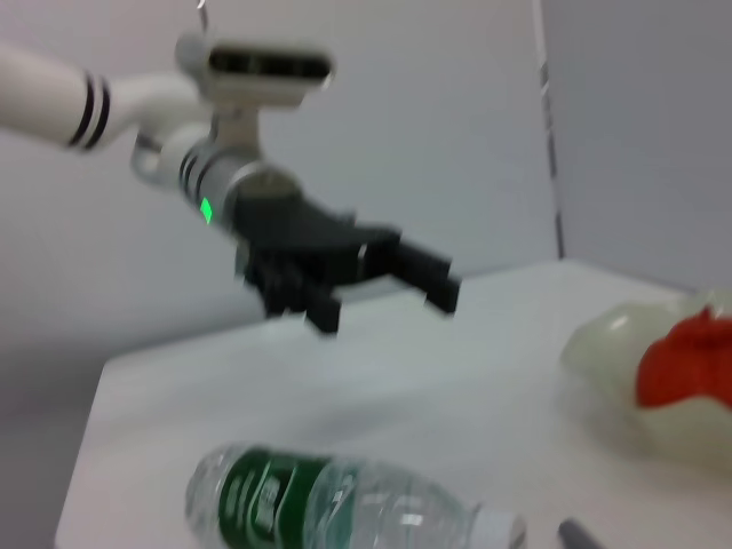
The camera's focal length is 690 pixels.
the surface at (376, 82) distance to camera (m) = 0.843
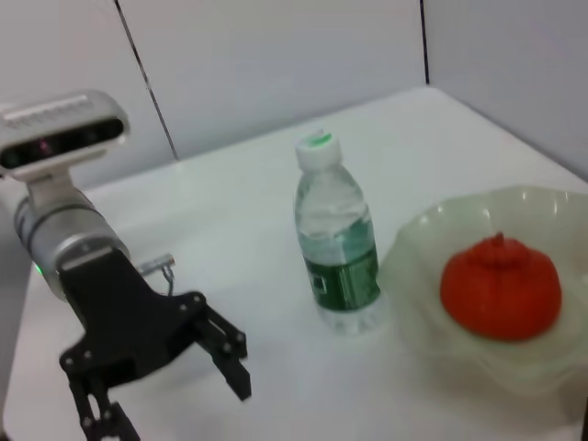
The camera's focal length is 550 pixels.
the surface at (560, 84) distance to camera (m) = 0.576
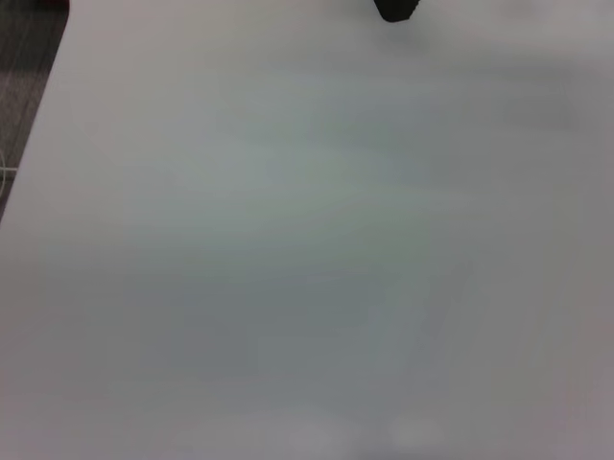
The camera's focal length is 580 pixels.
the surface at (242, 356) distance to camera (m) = 0.212
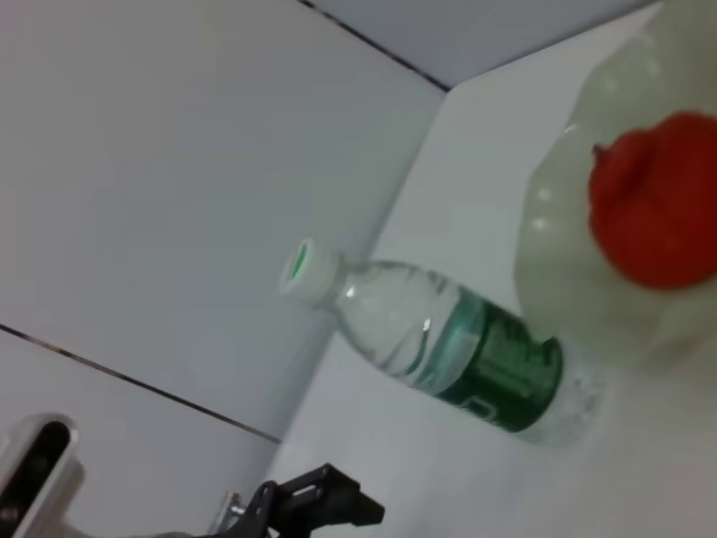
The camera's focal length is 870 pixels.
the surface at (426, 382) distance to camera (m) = 0.442
